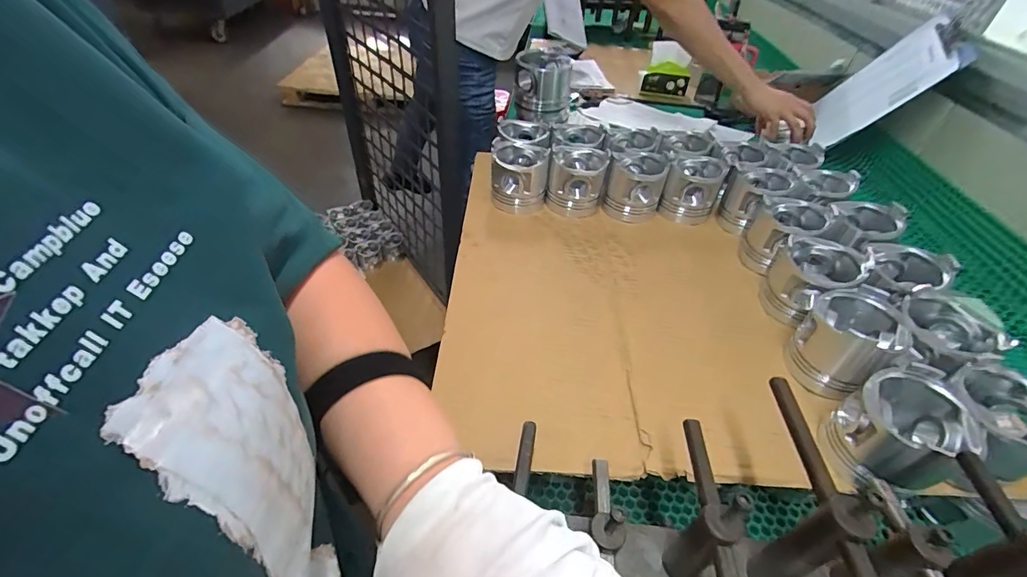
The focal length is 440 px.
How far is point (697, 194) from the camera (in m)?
0.640
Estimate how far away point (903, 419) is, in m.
0.337
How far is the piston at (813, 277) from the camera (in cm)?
52.6
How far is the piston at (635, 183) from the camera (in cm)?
67.4
